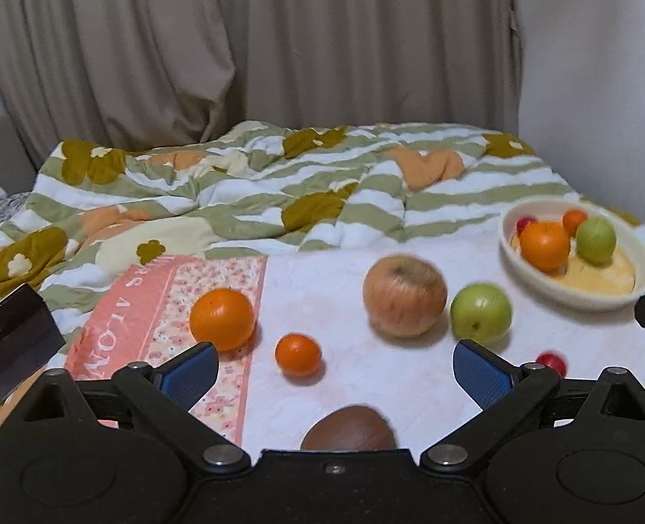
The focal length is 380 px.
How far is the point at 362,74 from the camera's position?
1344mm

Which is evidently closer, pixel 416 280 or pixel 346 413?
pixel 346 413

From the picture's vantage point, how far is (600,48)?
2.372 ft

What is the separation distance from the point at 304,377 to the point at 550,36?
1311 millimetres

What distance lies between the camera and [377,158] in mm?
1052

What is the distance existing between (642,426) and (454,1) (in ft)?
5.164

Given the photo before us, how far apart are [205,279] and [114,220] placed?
0.623 m

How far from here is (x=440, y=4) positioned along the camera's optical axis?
116.9 cm

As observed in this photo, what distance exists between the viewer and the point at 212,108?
4.159 ft

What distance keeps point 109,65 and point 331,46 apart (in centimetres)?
85.1

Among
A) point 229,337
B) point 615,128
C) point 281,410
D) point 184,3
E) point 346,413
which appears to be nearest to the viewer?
point 346,413

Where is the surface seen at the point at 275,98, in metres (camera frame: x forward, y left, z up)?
(1.380, 0.185, 0.635)

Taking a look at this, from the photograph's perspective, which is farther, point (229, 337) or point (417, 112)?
point (417, 112)

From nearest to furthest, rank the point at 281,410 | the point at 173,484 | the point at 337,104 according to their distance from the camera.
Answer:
the point at 173,484 < the point at 281,410 < the point at 337,104

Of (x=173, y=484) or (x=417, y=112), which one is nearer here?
(x=173, y=484)

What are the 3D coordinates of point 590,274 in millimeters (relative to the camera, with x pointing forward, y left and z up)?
(345, -295, -15)

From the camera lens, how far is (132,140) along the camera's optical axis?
1.313m

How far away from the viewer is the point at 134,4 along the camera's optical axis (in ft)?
3.341

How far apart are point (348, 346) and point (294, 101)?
132.3 cm

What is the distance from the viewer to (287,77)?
1351 mm

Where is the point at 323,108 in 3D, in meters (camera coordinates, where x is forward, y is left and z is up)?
(1.437, 0.000, 0.612)

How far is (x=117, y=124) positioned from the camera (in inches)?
49.73

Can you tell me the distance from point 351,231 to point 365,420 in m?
0.517
